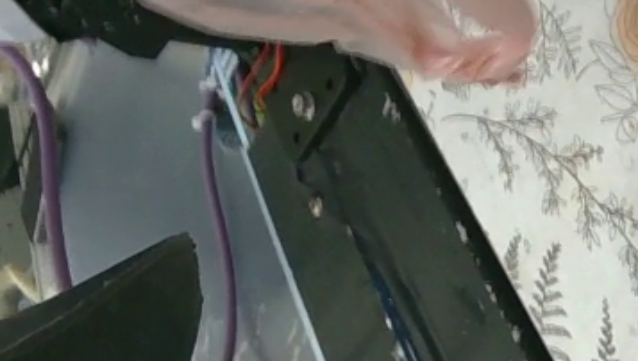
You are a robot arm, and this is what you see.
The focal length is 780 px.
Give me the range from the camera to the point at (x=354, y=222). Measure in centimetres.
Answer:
38.7
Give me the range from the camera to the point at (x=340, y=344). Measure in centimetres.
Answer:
39.1
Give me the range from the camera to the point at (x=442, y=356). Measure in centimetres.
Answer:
33.0
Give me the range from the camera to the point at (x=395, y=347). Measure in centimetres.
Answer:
35.2
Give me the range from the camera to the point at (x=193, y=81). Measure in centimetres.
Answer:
56.2
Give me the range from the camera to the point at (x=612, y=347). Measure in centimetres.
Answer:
25.8
